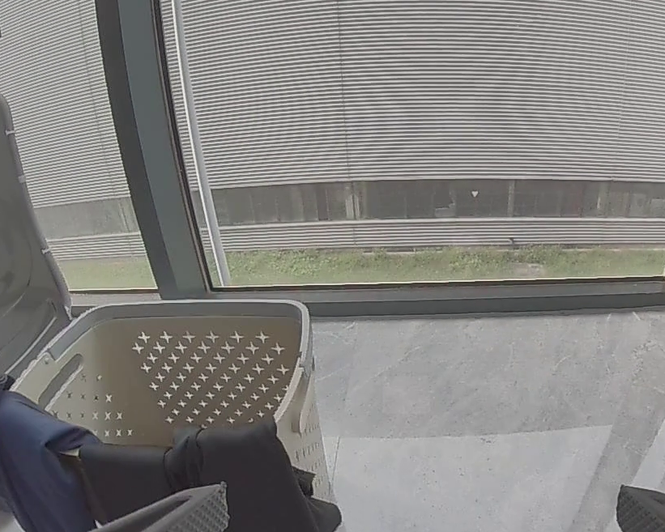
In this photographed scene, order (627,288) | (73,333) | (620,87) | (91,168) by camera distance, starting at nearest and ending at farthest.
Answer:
(73,333) → (620,87) → (627,288) → (91,168)

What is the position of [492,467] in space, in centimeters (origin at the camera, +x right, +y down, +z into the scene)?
(27.6, 36.4, 67.0)

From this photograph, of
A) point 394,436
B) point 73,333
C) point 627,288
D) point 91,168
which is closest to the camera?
point 73,333

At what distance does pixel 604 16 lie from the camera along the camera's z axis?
2.603 feet

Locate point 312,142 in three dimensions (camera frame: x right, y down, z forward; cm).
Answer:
(-5.6, -31.4, 106.3)

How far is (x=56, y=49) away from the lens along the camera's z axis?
1013 millimetres

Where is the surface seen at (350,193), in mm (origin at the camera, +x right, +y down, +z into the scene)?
(45, -192, 1109)

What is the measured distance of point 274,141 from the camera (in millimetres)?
1075

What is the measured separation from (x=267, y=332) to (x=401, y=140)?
64.0cm

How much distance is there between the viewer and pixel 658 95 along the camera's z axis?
843 mm

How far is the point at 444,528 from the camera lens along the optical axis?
58.3 cm

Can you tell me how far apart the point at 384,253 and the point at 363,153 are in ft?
0.931

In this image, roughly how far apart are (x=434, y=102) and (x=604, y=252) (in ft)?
2.155

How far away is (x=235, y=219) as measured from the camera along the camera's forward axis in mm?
1192

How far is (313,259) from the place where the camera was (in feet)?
3.977

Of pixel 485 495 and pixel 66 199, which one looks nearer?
pixel 485 495

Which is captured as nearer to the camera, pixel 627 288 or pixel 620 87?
pixel 620 87

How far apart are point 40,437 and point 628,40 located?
4.357ft

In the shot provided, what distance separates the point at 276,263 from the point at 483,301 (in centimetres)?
59.7

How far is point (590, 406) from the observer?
749 mm

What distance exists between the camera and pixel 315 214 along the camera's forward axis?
1.151m

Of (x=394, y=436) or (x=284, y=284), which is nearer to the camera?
(x=394, y=436)

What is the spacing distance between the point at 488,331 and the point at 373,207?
44.5 centimetres
